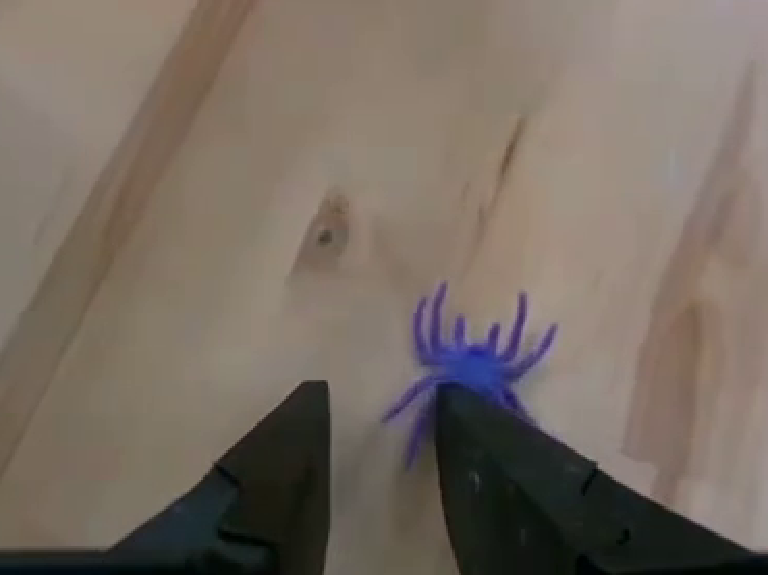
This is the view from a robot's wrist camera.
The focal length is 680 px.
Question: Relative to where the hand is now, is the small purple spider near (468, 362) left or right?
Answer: Right.

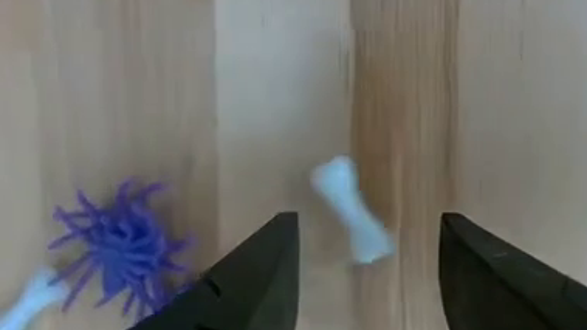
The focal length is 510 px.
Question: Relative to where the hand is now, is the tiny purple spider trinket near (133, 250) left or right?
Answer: Left.

